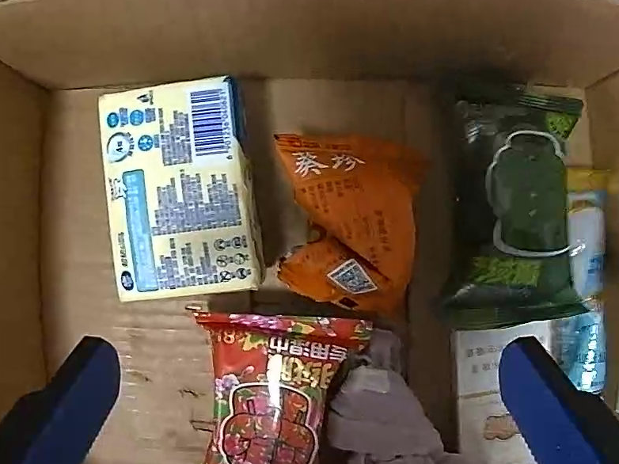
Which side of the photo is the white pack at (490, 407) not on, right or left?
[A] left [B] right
A
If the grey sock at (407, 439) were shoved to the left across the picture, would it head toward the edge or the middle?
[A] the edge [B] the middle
B
